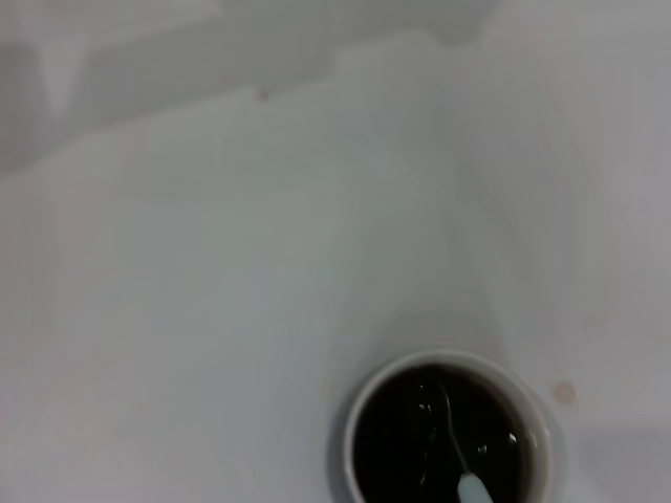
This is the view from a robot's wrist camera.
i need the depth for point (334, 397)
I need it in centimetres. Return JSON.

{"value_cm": 32.8}

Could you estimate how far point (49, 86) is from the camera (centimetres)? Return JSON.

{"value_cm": 39.3}

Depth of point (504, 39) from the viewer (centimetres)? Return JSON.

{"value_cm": 41.5}

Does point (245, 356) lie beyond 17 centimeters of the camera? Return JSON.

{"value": true}

